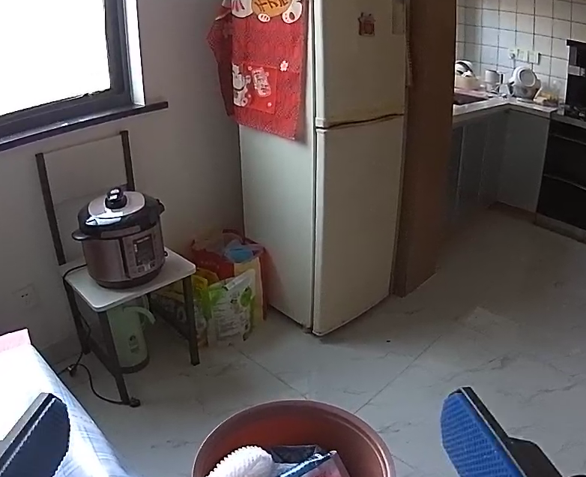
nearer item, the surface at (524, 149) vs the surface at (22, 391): The surface at (22, 391).
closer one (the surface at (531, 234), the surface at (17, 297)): The surface at (17, 297).
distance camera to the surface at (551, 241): 2.72 meters.
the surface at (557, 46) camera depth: 2.83 meters.
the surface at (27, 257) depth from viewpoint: 1.48 meters.
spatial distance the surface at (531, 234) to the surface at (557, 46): 1.46 meters.
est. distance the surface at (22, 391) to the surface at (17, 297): 1.08 meters.
